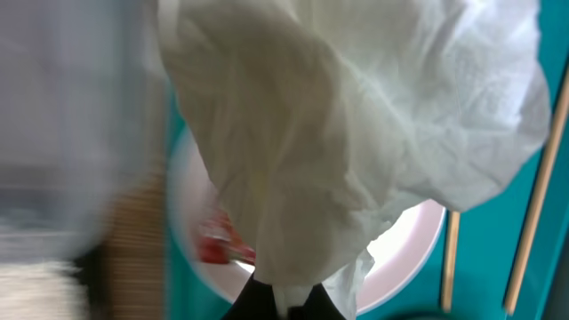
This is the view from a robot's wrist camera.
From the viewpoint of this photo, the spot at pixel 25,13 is 17 centimetres away.
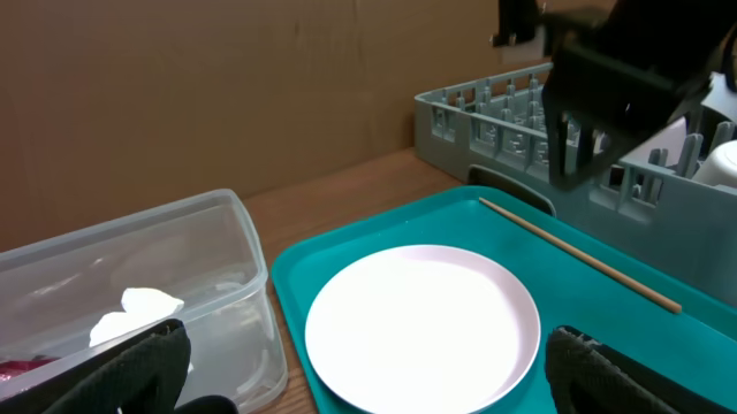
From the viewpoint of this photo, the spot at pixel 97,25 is 45 centimetres away.
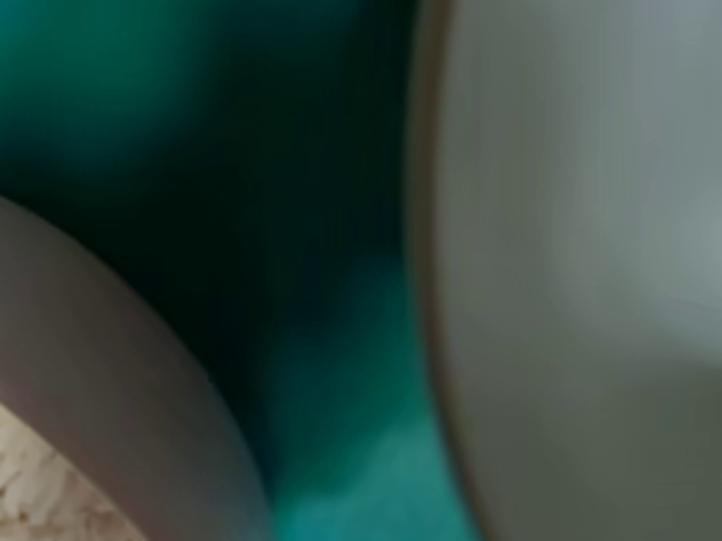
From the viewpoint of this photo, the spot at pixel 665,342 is 10 centimetres away.
